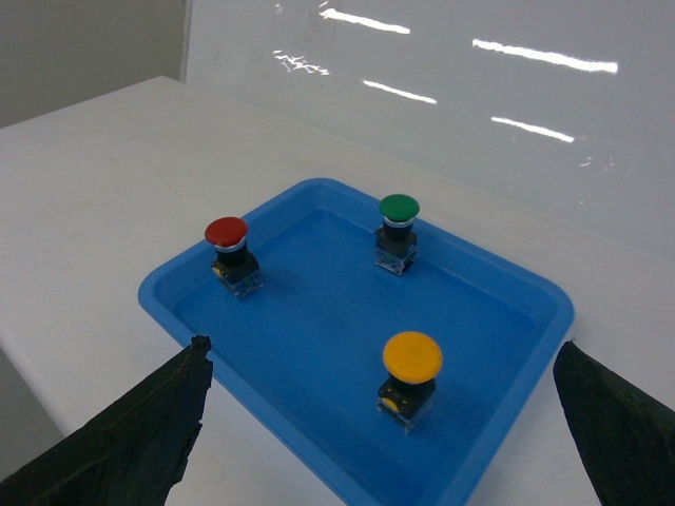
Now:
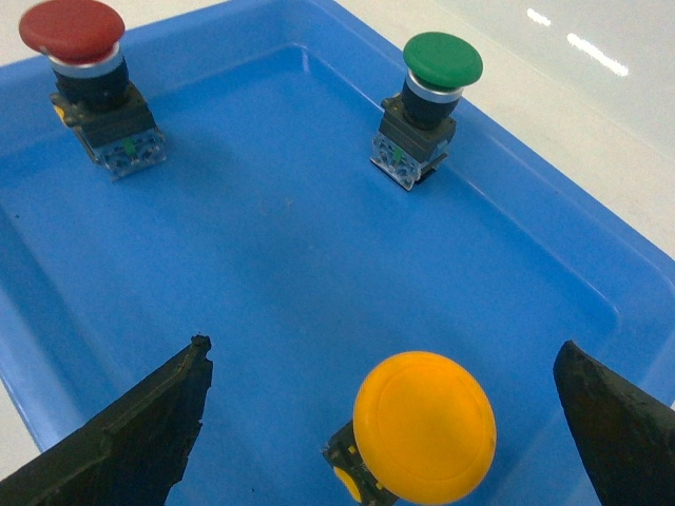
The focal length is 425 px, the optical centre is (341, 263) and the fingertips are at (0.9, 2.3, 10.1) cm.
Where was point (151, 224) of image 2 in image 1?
[263, 318]
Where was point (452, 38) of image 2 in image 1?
[402, 196]
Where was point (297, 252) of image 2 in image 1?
[345, 318]
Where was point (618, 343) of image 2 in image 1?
[534, 334]
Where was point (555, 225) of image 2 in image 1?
[487, 277]
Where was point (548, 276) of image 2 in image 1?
[490, 306]
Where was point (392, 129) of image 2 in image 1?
[383, 244]
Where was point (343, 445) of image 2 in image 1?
[385, 388]
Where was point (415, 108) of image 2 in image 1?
[391, 232]
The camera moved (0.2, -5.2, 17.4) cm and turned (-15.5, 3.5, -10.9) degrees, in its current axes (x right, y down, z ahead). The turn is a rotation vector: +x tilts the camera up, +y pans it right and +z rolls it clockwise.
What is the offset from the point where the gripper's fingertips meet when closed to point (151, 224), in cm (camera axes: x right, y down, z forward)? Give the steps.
Match in image 1: (263, 318)
Lens distortion: small
Without the rotation = (263, 318) rotated by (15.5, -3.5, 10.9) degrees = (237, 184)
Disparity in x = 237 − 151 = 86 px
Pixels from centre = 237 − 341 = -104 px
Depth = (focal length × move right − pixels from centre × move ahead) / disparity = (425 × 0.2 − (-104) × 17.4) / 86 = (85 − (-1809.6)) / 86 = 1894.6 / 86 = 22.0 cm
Right of the camera = (x − centre x) × depth / focal length = (151 − 341) × 22.0 / 425 = -9.8 cm
Down from the camera = (y − centre y) × depth / focal length = (224 − 263) × 22.0 / 425 = -2.0 cm
Offset = (right, down, depth) − fingertips = (-9.8, -2.0, 22.0) − (0.9, 2.3, 10.1) = (-10.7, -4.3, 11.9) cm
Would closing now pinch that exact spot? no
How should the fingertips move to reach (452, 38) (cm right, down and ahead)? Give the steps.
Match in image 1: (402, 196)
Lens distortion: small
Without the rotation = (402, 196) rotated by (15.5, -3.5, 10.9) degrees = (403, 83)
Disparity in x = 403 − 452 = -49 px
Pixels from centre = 403 − 341 = 62 px
Depth = (focal length × move right − pixels from centre × move ahead) / disparity = (425 × 0.2 − 62 × 17.4) / (-49) = (85 − 1078.8) / (-49) = -993.8 / (-49) = 20.3 cm
Right of the camera ≈ 5.4 cm
Down from the camera ≈ -10.9 cm
Offset = (right, down, depth) − fingertips = (5.4, -10.9, 20.3) − (0.9, 2.3, 10.1) = (4.5, -13.2, 10.2) cm
Would closing now pinch that exact spot? no
